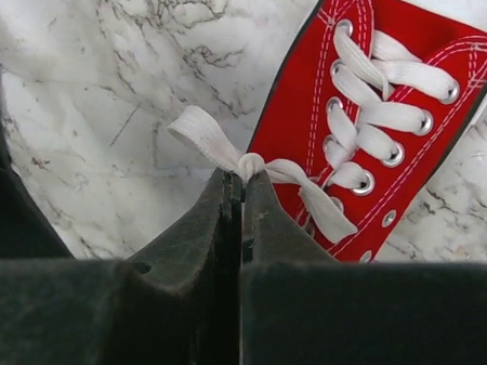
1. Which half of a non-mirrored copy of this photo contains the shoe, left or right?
Right
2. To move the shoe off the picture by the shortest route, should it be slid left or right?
Right
